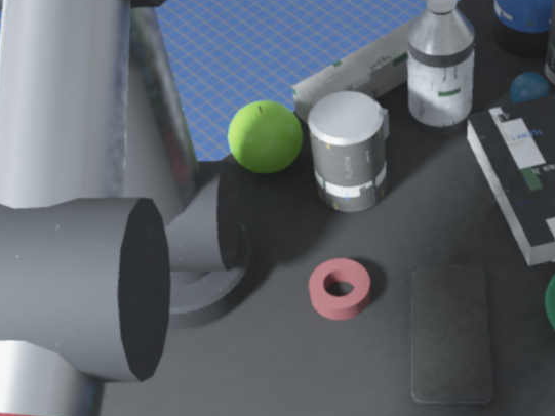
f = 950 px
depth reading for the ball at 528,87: 102.2 centimeters
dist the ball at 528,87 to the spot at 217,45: 145.3 centimeters
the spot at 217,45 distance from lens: 238.5 centimeters
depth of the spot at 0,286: 49.7 centimeters
